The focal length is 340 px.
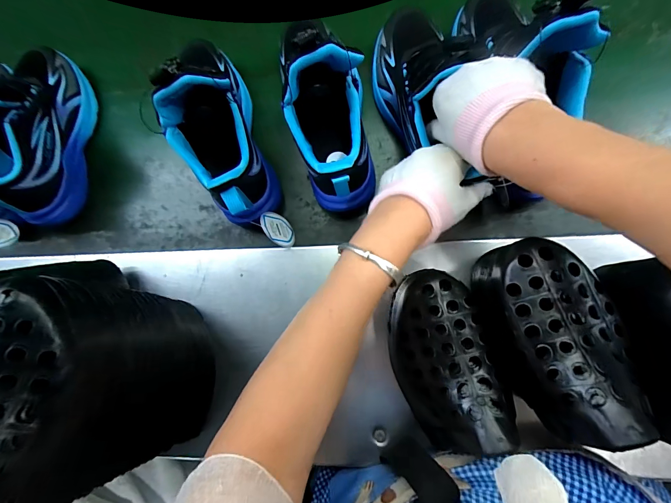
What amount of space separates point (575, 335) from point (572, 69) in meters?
0.250

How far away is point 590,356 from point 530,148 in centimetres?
14.6

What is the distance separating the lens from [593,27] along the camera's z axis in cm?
27.5

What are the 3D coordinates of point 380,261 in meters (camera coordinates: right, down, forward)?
(0.034, 0.007, 0.256)

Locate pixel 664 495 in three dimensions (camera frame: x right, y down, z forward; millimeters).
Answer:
(340, 253, 352)

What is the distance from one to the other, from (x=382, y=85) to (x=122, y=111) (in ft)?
1.191

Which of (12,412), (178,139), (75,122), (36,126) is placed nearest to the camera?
(12,412)

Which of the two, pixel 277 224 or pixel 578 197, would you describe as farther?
pixel 277 224

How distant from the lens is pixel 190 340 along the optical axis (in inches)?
14.01

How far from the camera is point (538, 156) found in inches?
8.78

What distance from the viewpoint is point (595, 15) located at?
10.44 inches

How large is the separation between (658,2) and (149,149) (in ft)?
4.031

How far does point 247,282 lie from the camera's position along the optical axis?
15.95 inches

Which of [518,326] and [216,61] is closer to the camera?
[518,326]

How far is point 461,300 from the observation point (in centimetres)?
28.7

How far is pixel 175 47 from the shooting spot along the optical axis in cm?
48.1

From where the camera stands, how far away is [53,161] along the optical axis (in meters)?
0.414

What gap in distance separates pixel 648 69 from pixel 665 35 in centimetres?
4.7

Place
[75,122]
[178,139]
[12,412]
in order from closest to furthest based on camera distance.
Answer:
[12,412] → [178,139] → [75,122]

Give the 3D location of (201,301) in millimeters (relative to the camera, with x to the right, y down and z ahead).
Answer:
(-163, 60, 413)

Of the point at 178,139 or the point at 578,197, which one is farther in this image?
the point at 178,139

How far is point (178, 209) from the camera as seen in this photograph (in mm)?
445

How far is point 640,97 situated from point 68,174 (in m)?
0.708
